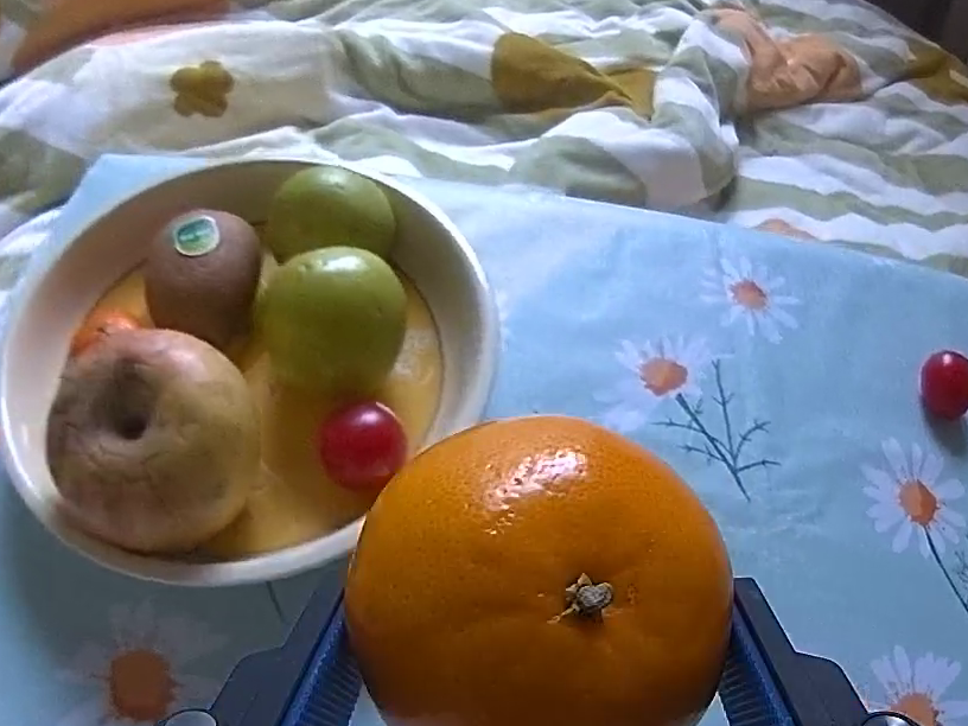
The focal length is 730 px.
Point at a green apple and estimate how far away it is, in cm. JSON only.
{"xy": [332, 310], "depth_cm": 24.3}
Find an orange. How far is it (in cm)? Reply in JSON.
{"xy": [536, 605], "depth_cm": 8.4}
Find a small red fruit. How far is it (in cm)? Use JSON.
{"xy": [358, 439], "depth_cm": 24.0}
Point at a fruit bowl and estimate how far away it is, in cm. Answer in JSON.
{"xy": [62, 288], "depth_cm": 26.0}
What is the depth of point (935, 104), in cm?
89.1
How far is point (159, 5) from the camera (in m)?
0.664
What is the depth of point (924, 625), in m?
0.268
